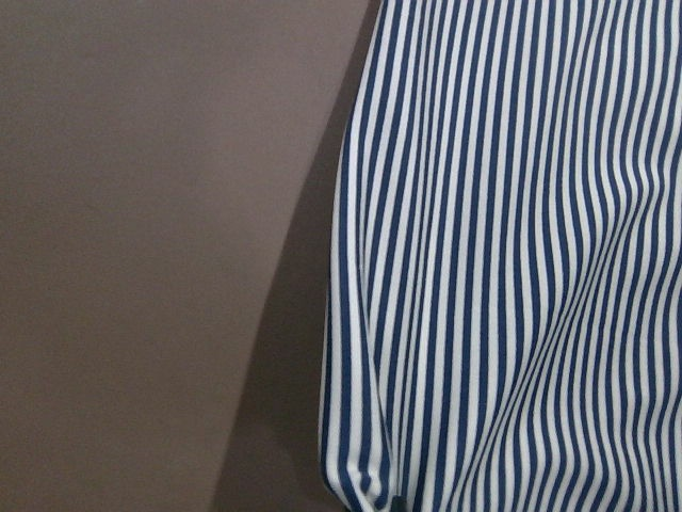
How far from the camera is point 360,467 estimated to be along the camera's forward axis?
0.177m

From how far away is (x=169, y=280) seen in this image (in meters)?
0.208

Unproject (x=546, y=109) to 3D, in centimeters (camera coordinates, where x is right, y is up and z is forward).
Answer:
(9.6, 7.0, 23.4)

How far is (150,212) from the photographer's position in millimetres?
210

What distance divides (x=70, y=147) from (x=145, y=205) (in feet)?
0.132

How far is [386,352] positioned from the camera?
20.7 centimetres

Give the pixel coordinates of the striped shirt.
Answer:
(512, 257)

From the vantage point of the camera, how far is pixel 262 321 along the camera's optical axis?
209mm

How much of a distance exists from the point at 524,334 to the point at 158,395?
15.7 cm

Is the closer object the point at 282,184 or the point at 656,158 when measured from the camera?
the point at 282,184

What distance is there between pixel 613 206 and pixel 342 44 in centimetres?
14.4

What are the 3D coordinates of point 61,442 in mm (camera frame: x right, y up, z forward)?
(-113, -74, 199)

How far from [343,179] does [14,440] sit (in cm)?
17.0

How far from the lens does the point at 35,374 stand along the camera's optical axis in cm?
20.1

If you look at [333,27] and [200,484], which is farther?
[333,27]

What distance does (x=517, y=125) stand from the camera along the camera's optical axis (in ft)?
0.756

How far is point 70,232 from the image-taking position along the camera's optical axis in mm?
207
